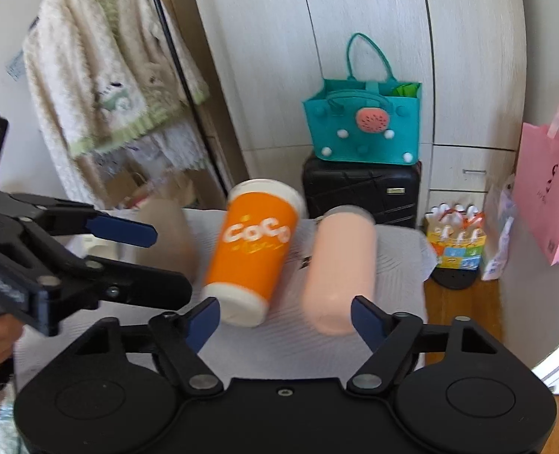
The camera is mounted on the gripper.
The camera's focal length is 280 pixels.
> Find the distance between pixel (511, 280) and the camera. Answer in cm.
Around 74.2 centimetres
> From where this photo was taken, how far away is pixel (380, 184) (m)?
Around 0.723 metres
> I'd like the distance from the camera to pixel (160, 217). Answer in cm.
Around 30.2 centimetres
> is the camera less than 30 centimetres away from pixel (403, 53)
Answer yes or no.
No
